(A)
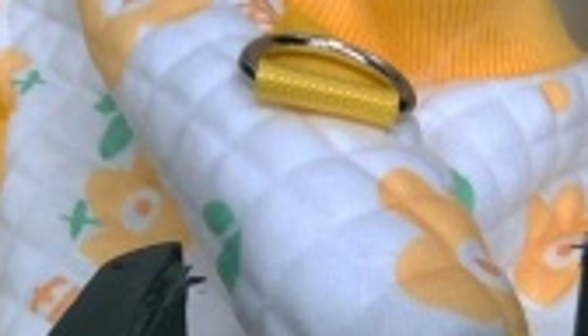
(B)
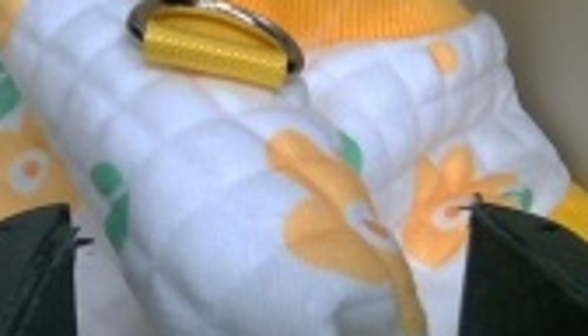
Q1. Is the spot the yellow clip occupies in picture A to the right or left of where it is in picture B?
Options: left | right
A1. right

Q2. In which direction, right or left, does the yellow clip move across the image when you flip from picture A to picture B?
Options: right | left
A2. left

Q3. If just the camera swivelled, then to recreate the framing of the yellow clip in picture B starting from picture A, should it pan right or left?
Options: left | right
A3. right

